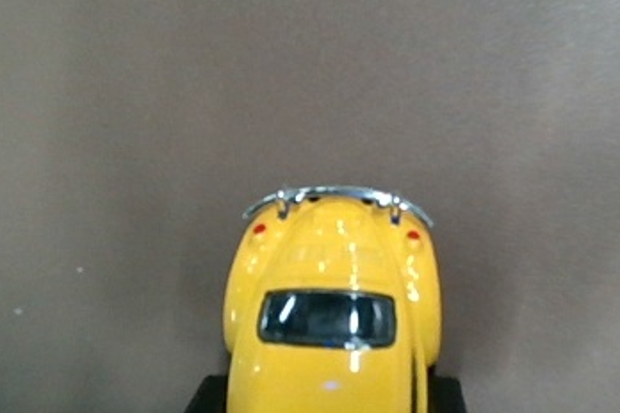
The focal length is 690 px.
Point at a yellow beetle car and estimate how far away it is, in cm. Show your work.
Location: (330, 323)
Endpoints: (229, 387), (426, 391)
Apparent span = √((426 - 229)² + (391 - 387)²) = 197 px
Physical span ≈ 3.9 cm
Depth = focal length · physical span / apparent span = 690 · 3.9 / 197 = 13.7 cm
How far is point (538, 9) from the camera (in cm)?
15.8
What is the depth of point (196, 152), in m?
0.167
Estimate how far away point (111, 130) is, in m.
0.169
